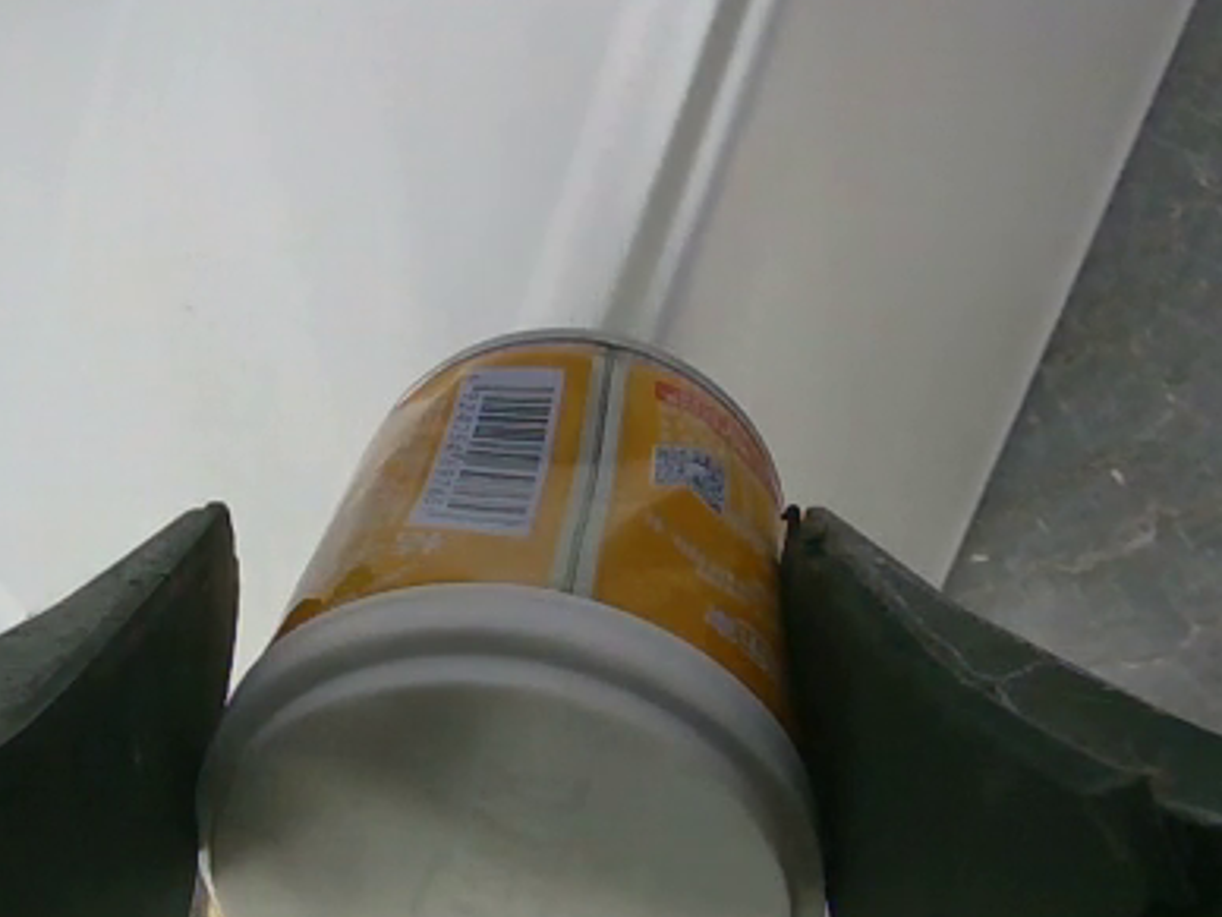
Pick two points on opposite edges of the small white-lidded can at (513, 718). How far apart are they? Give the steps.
Actual size ≈ 5.6 cm
Edges: (212, 750), (786, 691)
Size in pixels = √((786 - 212)² + (750 - 691)²) = 577 px
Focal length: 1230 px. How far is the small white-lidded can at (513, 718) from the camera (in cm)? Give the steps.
Distance = focal length · actual size / size in pixels = 1230 · 5.6 / 577 = 11.9 cm
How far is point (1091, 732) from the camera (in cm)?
8.3
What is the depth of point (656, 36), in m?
0.206
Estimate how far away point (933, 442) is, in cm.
38.7
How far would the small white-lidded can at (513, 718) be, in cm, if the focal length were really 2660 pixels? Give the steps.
Distance = focal length · actual size / size in pixels = 2660 · 5.6 / 577 = 25.8 cm
